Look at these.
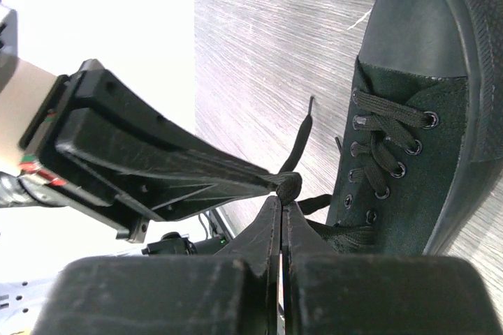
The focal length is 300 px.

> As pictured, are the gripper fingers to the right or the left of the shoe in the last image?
left
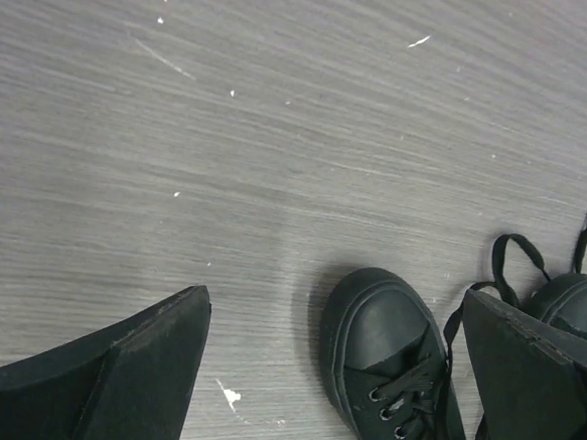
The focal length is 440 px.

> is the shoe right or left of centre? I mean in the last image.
right
